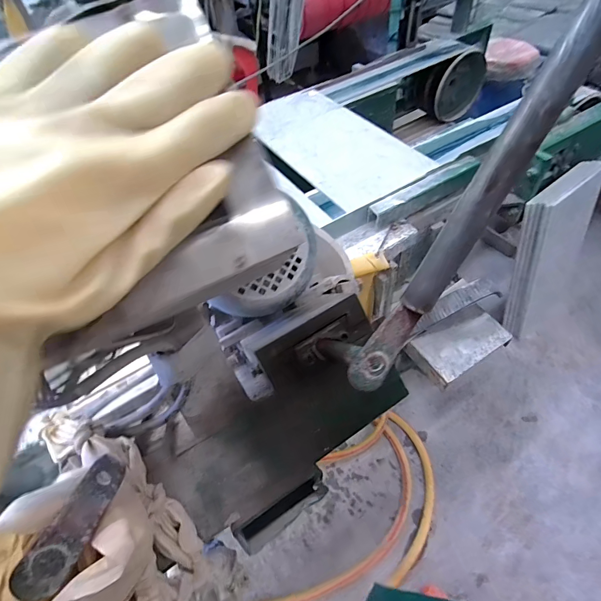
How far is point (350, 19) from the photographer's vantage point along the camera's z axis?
214.0cm

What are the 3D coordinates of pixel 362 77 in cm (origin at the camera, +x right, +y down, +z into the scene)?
(22.6, -81.7, 135.3)

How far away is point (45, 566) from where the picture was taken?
214mm

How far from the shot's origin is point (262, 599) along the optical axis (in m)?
1.06

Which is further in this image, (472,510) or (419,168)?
(472,510)

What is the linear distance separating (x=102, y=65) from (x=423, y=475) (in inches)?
53.80

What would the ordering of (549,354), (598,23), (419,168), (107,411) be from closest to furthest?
(598,23) → (107,411) → (419,168) → (549,354)

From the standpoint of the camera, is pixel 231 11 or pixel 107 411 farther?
pixel 231 11

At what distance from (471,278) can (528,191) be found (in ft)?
2.31

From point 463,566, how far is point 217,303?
1155 mm

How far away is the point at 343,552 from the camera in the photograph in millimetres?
1138

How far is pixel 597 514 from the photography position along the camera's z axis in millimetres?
1150

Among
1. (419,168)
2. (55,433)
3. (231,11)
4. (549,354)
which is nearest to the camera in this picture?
(55,433)

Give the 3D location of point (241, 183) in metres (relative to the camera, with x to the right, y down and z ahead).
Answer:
(-0.033, -0.066, 0.209)

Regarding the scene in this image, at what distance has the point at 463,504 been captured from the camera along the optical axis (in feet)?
3.88

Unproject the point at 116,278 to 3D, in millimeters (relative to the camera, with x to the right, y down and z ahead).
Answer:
(-79, -9, 159)

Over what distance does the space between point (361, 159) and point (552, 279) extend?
3.434 feet

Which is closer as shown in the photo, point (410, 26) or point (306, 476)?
point (306, 476)

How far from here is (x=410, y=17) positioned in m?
1.34

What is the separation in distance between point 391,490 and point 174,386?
1.11 m

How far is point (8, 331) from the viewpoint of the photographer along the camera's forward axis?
13.7 cm

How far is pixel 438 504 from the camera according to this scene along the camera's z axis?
46.54 inches

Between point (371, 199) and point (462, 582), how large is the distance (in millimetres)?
1089
